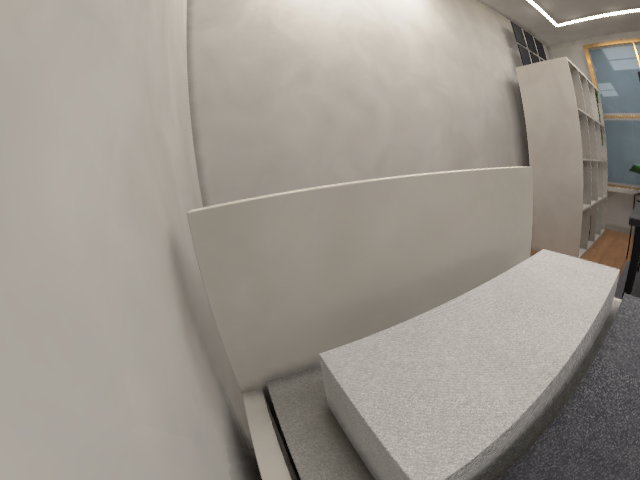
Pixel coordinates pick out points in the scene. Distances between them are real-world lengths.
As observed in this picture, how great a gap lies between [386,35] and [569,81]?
180.5 cm

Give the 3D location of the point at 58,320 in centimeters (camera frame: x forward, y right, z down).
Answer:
(10.4, -15.9, 4.9)

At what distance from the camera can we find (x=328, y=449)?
1.216ft

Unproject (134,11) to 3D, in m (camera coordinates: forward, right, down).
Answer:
(0.252, -0.302, -0.372)

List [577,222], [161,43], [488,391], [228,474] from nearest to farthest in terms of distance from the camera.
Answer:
[488,391] < [228,474] < [161,43] < [577,222]

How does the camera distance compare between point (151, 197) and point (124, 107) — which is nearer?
point (124, 107)

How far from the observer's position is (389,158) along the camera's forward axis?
171.7 centimetres

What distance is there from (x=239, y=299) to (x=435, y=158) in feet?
6.06

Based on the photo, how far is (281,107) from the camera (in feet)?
4.64

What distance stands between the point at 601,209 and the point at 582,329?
363.4cm

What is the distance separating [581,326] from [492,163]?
2300mm

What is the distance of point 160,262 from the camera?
379 millimetres

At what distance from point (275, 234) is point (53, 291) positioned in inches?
16.49

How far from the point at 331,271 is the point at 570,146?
2712 mm

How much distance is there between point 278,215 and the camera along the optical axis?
0.51m

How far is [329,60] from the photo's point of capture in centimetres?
144.7

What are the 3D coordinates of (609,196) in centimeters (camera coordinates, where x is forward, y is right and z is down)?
(224.2, 414.9, -62.3)

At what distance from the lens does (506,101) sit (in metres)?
2.10

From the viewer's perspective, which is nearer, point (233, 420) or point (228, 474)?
point (228, 474)

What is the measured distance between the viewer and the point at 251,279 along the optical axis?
51.5 centimetres

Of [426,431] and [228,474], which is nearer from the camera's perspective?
[426,431]

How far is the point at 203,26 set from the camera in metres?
1.14

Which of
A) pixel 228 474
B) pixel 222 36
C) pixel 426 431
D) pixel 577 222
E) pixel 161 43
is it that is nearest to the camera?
pixel 426 431
